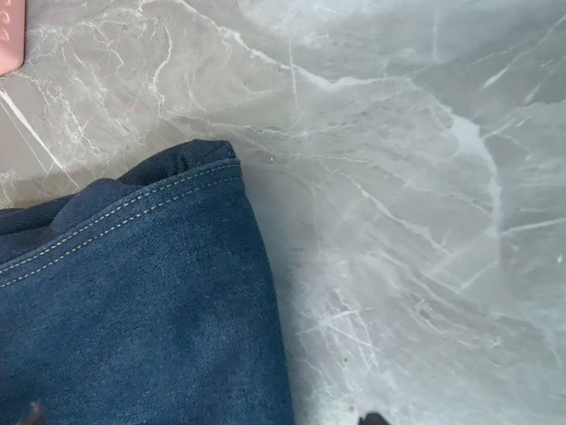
farther of point (549, 422) and point (359, 82)	point (359, 82)
point (31, 363) → point (17, 305) length	29 mm
point (220, 419) depth value	165 mm
dist point (563, 407) to point (359, 82)	152 mm
point (0, 315) distance to camera	156 mm
point (31, 363) camera range	165 mm
